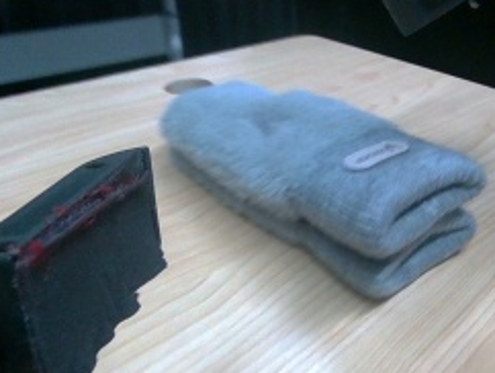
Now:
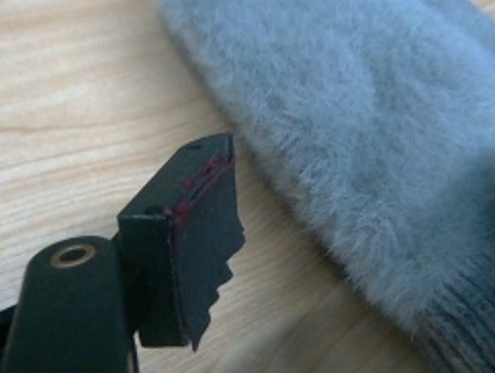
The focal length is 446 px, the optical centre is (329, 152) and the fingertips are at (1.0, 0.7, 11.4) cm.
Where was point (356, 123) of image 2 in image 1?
[255, 146]
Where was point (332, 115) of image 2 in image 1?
[244, 146]
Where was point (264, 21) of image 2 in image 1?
[211, 125]
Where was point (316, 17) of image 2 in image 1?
[232, 116]
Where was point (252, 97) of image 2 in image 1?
[209, 155]
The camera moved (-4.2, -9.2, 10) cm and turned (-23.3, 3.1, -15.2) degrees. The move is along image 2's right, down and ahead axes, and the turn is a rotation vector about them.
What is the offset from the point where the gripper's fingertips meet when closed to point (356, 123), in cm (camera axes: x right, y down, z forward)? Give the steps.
Match in image 1: (255, 146)
Lens distortion: small
Without the rotation = (255, 146) rotated by (23.3, -3.1, 15.2) degrees = (252, -72)
Disparity in y = -72 - 123 = -195 px
Pixels from centre = -72 - 152 = -224 px
Depth = (focal length · move down - pixels from centre · move ahead) / disparity = (446 · (-9.2) - (-224) · 10) / (-195) = (-4103.2 - (-2240)) / (-195) = -1863.2 / (-195) = 9.6 cm
Right of the camera = (x - centre x) · depth / focal length = (356 - 329) · 9.6 / 446 = 0.6 cm
Down from the camera = (y - centre y) · depth / focal length = (123 - 152) · 9.6 / 446 = -0.6 cm
From the fingertips = (right, down, depth) - fingertips = (0.6, -0.6, 9.6) - (1.0, 0.7, 11.4) = (-0.4, -1.3, -1.8) cm
If I closed now, would that point be between the fingertips? no
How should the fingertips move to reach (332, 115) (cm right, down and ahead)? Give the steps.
Match in image 1: (244, 146)
Lens distortion: small
Without the rotation = (244, 146) rotated by (23.3, -3.1, 15.2) degrees = (239, -76)
Disparity in y = -76 - 115 = -191 px
Pixels from centre = -76 - 152 = -228 px
Depth = (focal length · move down - pixels from centre · move ahead) / disparity = (446 · (-9.2) - (-228) · 10) / (-191) = (-4103.2 - (-2280)) / (-191) = -1823.2 / (-191) = 9.5 cm
Right of the camera = (x - centre x) · depth / focal length = (332 - 329) · 9.5 / 446 = 0.1 cm
Down from the camera = (y - centre y) · depth / focal length = (115 - 152) · 9.5 / 446 = -0.8 cm
From the fingertips = (right, down, depth) - fingertips = (0.1, -0.8, 9.5) - (1.0, 0.7, 11.4) = (-0.9, -1.5, -1.9) cm
If I closed now, would that point be between the fingertips? no
